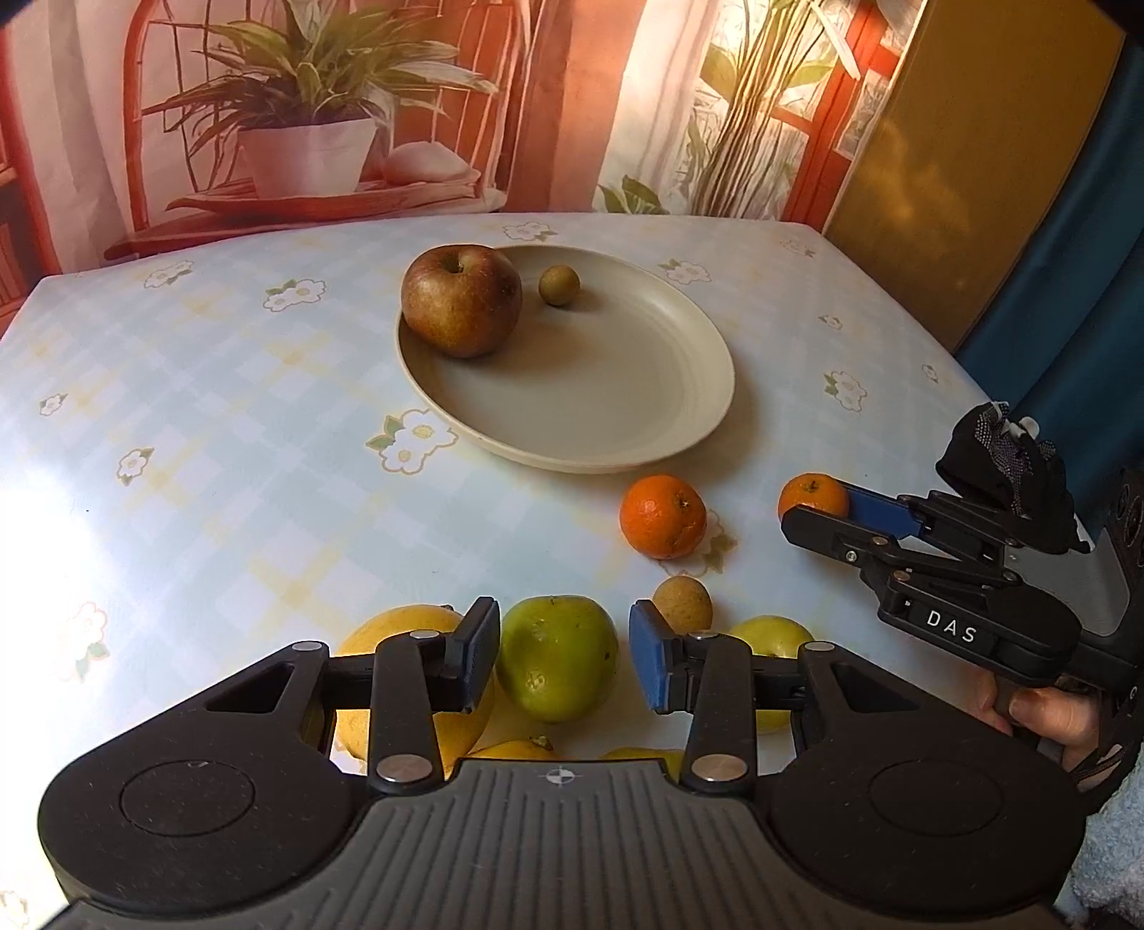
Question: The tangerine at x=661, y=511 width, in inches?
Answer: 1.6 in

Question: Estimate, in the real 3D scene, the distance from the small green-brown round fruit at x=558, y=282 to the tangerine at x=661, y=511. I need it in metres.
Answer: 0.181 m

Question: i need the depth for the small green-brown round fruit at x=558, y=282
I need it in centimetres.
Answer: 33.1 cm

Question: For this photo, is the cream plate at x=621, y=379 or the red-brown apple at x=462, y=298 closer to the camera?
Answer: The red-brown apple

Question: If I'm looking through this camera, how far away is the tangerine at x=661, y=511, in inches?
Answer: 9.0 in

